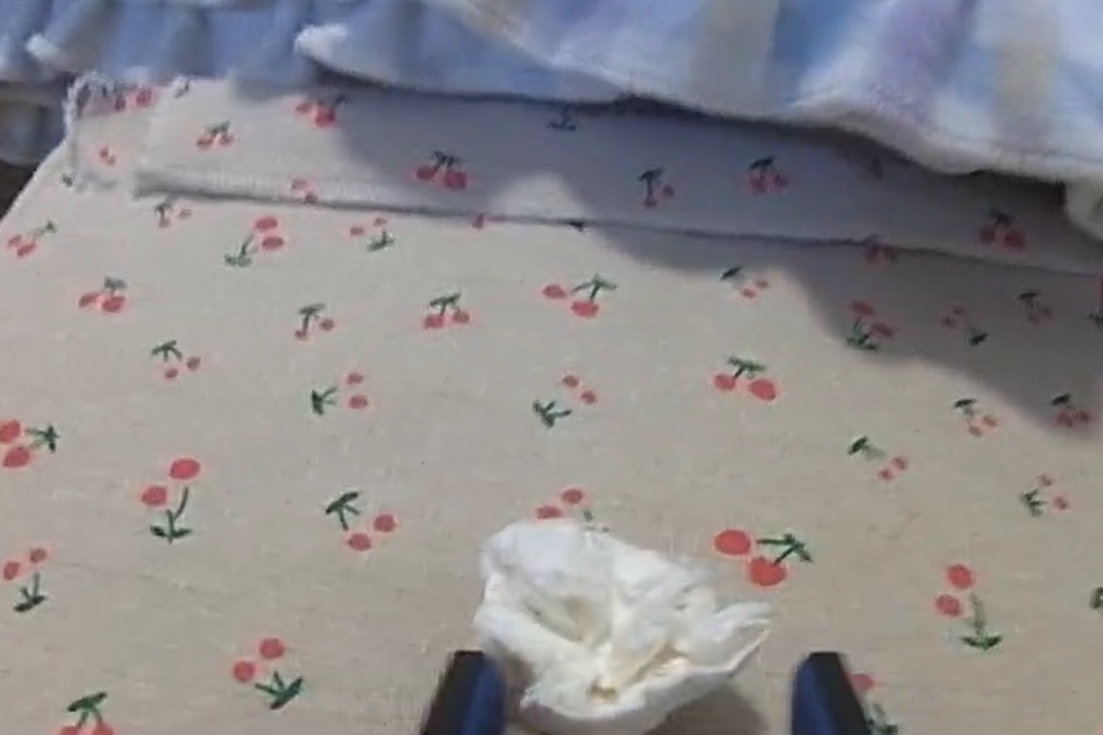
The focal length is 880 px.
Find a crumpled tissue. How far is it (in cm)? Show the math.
Pixel: (618, 626)
Edge pixels: (481, 597), (722, 687)
Size in the image = sqrt((722 - 481)**2 + (687 - 597)**2) = 257 px
Physical size ~ 3.8 cm
Depth = focal length * physical size / size in the image = 880 * 3.8 / 257 = 13.0 cm
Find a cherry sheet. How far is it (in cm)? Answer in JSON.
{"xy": [109, 562], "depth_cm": 13.6}
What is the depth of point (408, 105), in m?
0.223
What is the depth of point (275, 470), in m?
0.155
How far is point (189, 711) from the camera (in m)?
0.122
